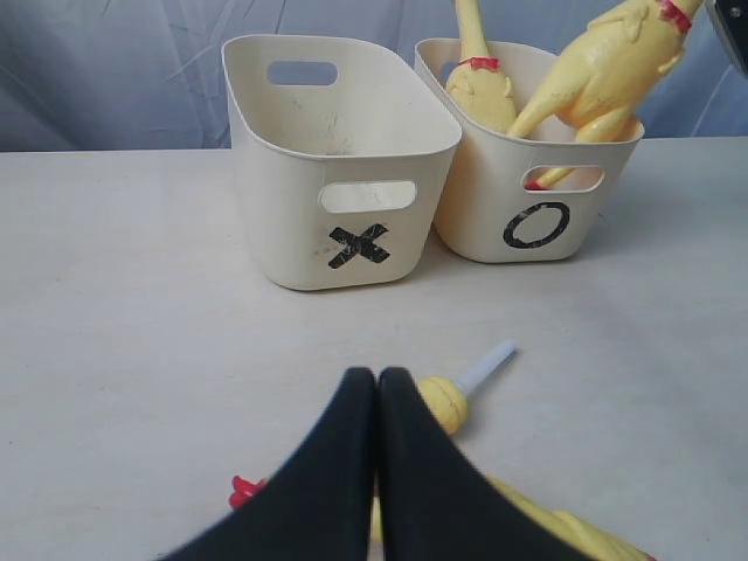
**Question:** The white tube sideways from the fingers: how far?
**Answer:** Roughly 102 mm right.

**Question:** The white tube — how far ahead of the fingertips along the approach axis?
**Answer:** 312 mm ahead.

